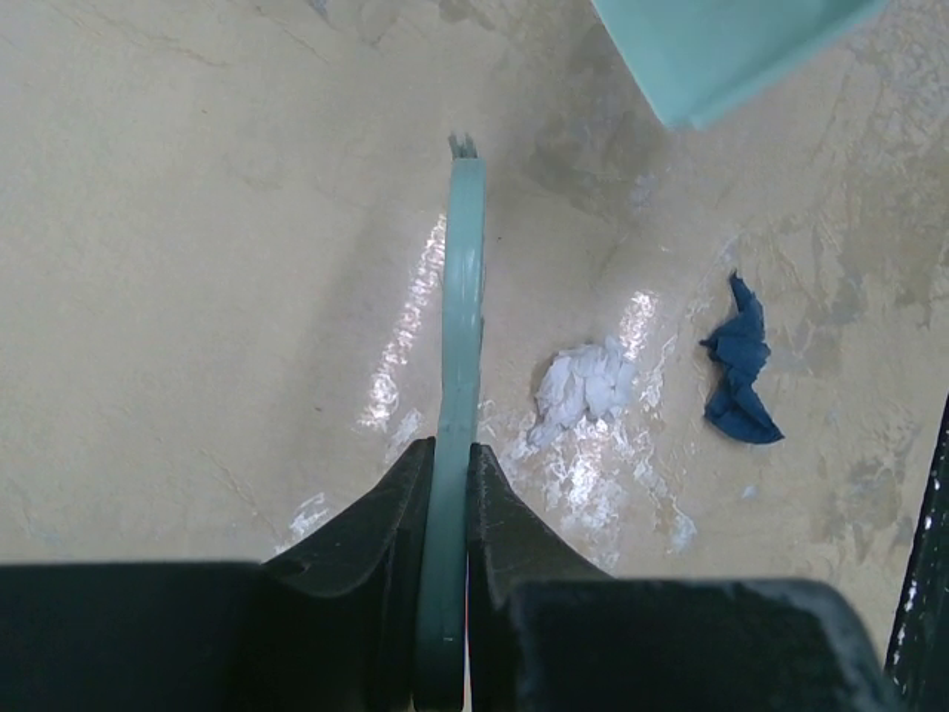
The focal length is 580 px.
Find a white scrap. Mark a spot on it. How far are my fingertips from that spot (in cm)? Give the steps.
Where the fingertips would meet: at (452, 456), depth ≈ 14.8 cm
White scrap: at (587, 381), depth ≈ 31.4 cm
Ahead = object depth - fingertip depth = 31.4 - 14.8 = 16.6 cm
Right of the fingertips ≈ 6.4 cm
Down from the fingertips ≈ -1.3 cm
Total distance = √(ahead² + right² + down²) = √(16.6² + 6.4² + (-1.3)²) = 17.8 cm
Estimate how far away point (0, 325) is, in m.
0.311
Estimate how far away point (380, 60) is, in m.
0.347
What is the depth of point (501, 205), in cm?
34.5
